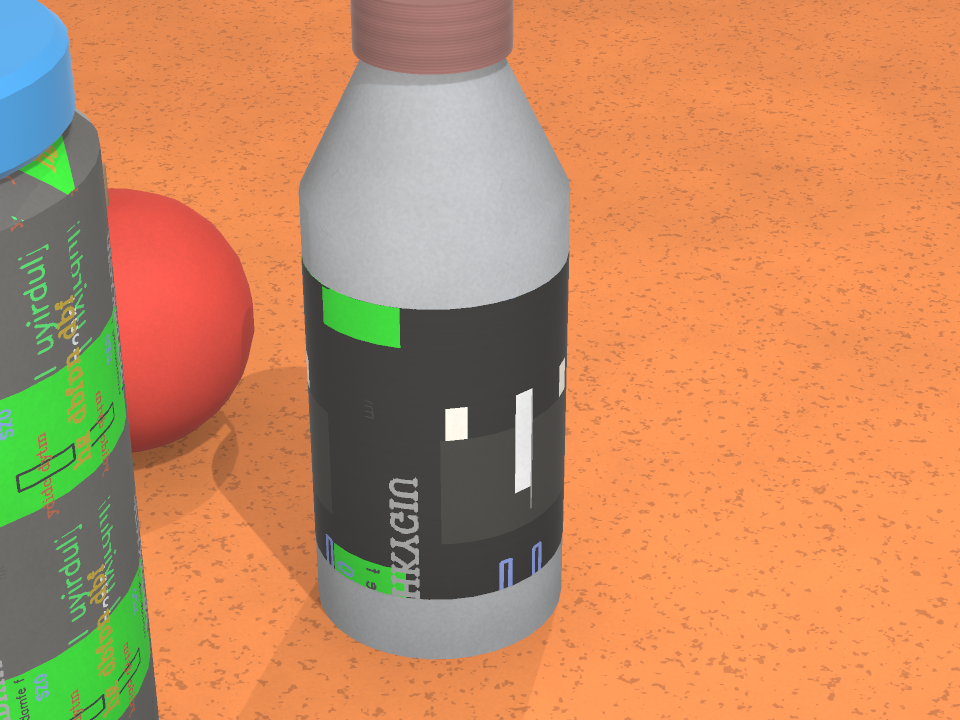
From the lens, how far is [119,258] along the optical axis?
439mm

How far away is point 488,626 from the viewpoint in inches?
15.76

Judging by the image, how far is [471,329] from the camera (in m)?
0.366

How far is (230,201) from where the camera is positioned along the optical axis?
600 mm

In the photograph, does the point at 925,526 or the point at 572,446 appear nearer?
the point at 925,526

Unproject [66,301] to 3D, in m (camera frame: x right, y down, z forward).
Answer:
(-0.064, -0.009, 0.303)

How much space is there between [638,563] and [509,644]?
0.041 metres

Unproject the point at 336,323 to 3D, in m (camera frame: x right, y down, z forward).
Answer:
(-0.027, -0.007, 0.372)

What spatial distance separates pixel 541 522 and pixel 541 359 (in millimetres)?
38

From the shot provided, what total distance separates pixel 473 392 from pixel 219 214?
0.238 metres

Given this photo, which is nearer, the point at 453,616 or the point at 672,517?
the point at 453,616

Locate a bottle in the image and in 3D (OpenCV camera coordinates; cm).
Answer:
(436, 337), at (-0.8, -0.4, 36.5)

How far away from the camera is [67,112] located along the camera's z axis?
0.994ft

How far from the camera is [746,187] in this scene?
0.609 metres

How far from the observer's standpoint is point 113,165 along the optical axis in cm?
62.5

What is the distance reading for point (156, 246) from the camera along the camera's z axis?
0.444m

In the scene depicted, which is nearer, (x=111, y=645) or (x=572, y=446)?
(x=111, y=645)

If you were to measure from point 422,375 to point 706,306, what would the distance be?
18.5cm
